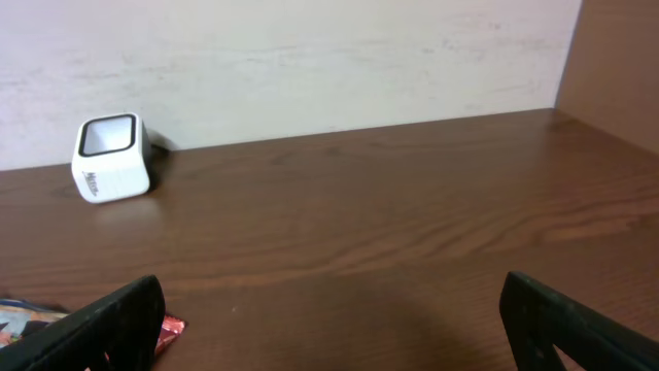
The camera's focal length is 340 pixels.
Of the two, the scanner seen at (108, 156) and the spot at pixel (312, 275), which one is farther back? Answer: My answer is the scanner seen at (108, 156).
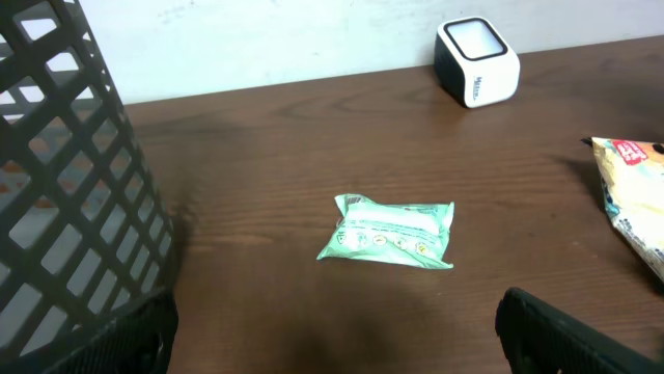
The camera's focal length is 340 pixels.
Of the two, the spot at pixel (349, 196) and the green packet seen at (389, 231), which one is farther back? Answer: My answer is the spot at pixel (349, 196).
